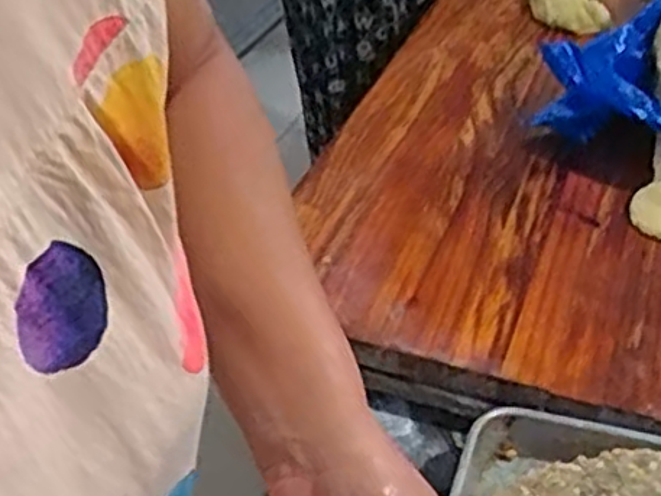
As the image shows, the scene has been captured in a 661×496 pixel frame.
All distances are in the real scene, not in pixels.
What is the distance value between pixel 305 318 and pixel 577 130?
68.5 centimetres

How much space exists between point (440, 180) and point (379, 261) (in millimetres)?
159

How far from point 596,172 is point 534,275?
0.23m

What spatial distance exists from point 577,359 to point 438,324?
0.12 metres

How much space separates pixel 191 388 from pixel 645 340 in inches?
20.18

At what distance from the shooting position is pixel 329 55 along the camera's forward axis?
155.3cm

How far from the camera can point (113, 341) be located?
0.26 meters

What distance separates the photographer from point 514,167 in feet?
2.99

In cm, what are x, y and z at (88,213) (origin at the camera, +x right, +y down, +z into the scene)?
(-6.3, -0.8, 24.7)

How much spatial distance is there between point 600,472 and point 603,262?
0.28 m

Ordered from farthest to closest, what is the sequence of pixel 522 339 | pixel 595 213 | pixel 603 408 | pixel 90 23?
1. pixel 595 213
2. pixel 522 339
3. pixel 603 408
4. pixel 90 23

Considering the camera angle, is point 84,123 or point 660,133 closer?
point 84,123

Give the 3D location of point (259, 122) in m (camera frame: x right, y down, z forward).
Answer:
(-0.031, -0.057, 0.426)

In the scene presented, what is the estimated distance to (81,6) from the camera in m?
0.24

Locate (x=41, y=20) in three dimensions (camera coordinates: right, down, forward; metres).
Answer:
(-0.068, -0.053, 0.231)

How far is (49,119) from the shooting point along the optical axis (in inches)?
9.24

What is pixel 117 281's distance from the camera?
0.863ft

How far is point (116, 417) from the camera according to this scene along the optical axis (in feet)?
0.90

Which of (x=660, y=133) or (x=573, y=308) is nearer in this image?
(x=573, y=308)

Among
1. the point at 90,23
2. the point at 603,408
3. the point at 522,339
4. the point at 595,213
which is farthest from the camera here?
the point at 595,213

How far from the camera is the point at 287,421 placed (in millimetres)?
370

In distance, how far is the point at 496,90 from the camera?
1060mm

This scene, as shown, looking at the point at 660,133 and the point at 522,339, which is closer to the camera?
the point at 522,339
